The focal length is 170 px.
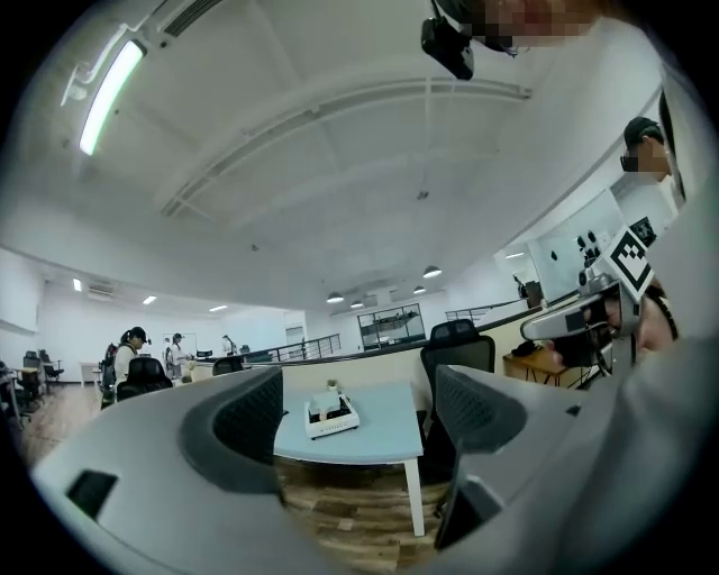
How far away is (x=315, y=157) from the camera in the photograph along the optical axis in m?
2.11

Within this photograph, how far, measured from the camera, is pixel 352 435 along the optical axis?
0.65 meters

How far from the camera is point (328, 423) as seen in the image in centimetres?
66.8

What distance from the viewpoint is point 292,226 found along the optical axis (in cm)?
343.6

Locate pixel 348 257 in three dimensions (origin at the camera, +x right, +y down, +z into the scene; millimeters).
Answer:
(-381, -854, 5090)

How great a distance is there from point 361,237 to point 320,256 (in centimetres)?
137.3

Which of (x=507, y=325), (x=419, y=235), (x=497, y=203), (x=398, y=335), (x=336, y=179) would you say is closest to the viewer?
(x=507, y=325)

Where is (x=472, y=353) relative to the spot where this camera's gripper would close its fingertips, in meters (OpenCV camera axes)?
(0.763, 0.417, 0.901)

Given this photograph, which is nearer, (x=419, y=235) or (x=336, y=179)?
(x=336, y=179)

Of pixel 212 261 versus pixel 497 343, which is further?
pixel 212 261

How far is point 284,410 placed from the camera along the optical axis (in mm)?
961

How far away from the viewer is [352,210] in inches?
129.98

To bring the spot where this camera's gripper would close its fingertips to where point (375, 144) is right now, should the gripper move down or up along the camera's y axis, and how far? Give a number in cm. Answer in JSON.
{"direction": "up", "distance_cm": 212.8}

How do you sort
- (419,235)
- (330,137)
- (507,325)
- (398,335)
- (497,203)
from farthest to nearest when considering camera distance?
(398,335)
(419,235)
(497,203)
(330,137)
(507,325)

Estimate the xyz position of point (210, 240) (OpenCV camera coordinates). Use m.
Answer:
(-2.895, -0.864, 2.571)

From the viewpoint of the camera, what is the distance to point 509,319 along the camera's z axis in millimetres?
1166

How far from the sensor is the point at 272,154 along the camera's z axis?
6.114 ft

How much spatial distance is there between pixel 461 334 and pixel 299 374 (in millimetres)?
1430

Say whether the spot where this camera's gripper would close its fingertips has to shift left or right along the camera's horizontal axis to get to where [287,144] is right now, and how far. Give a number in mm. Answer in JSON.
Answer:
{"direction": "left", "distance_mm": 1016}

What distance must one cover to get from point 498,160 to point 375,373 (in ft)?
12.78

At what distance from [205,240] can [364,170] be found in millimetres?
3160

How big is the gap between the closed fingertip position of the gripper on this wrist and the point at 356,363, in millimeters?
1398

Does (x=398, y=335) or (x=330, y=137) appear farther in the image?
(x=398, y=335)

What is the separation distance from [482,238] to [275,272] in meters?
5.84

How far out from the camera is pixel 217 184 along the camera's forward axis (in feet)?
6.43

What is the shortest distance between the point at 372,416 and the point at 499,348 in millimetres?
1168

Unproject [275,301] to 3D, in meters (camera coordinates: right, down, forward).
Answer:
(-2.293, 0.425, 4.254)
